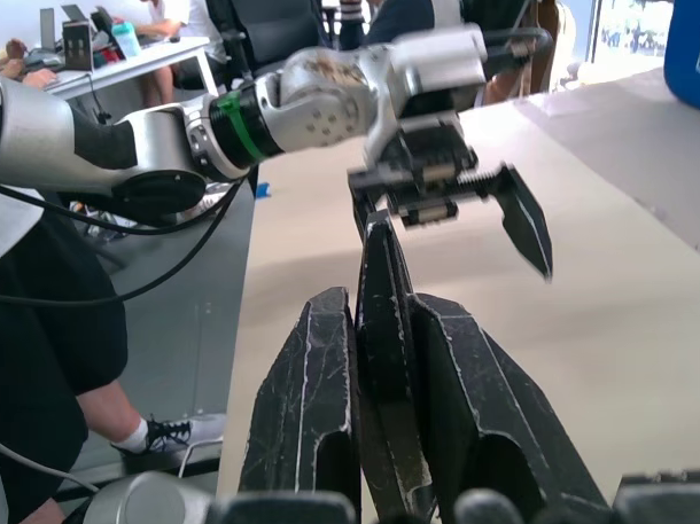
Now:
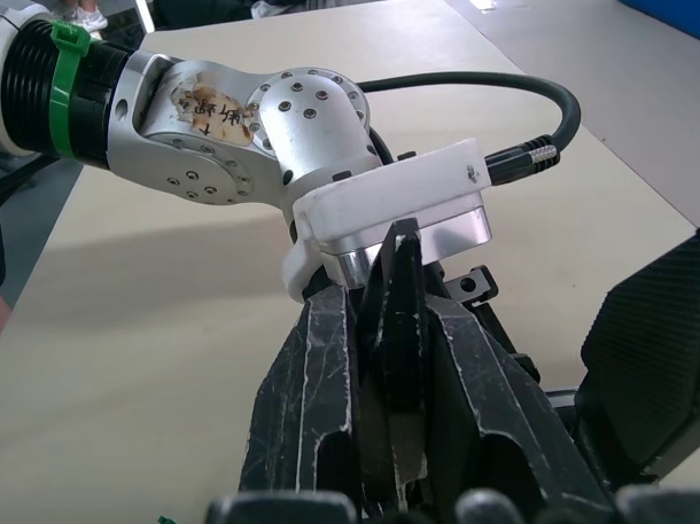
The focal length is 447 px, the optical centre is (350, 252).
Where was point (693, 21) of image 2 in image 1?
out of view
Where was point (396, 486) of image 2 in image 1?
on the gripper
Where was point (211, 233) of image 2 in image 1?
hidden
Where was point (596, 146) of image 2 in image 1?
[684, 253]
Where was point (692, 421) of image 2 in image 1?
on the gripper
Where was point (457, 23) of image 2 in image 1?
[532, 131]
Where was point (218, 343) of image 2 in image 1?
hidden
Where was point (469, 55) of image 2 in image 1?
[551, 164]
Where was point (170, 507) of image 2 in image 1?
out of view
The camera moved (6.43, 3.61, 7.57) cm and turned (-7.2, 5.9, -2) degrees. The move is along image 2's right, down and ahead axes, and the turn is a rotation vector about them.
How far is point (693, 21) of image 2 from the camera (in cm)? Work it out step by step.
In image 1: out of view, so can't triangulate
Depth by eye: about 41.1 cm
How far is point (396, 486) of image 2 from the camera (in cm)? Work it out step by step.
In image 1: it moves with the camera, so can't triangulate
Depth by eye: about 7.9 cm
